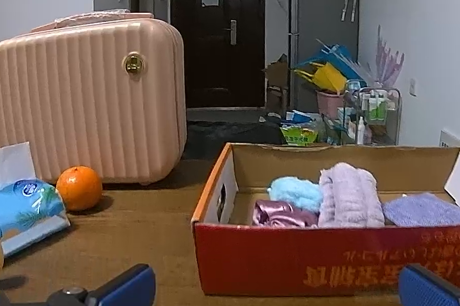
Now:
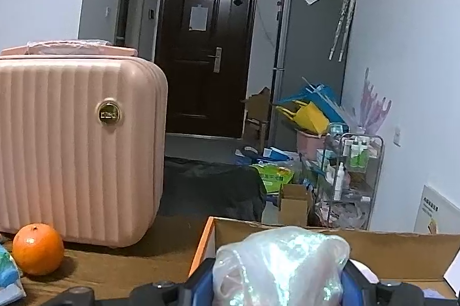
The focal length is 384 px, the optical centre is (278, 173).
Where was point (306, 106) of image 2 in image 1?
[323, 67]
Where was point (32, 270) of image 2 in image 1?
[74, 205]
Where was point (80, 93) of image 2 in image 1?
[107, 53]
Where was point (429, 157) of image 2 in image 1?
[443, 103]
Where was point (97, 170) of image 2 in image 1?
[126, 115]
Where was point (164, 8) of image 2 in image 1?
out of view
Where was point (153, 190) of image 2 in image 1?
[177, 130]
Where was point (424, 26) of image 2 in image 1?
out of view
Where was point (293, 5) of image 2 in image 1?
out of view
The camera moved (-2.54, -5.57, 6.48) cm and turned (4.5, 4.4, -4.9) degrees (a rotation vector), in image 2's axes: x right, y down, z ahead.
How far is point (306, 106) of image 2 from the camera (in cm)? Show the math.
Match in image 1: (323, 67)
Lens distortion: small
Corrected for the turn = (323, 67) rotated by (-4.5, -4.4, 4.9) degrees = (300, 102)
Disparity in x = 300 - 306 = -6 px, too small to triangulate
Depth ≈ 267.2 cm
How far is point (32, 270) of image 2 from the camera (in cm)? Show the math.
Match in image 1: (74, 205)
Lens distortion: too large to triangulate
Depth ≈ 35.0 cm
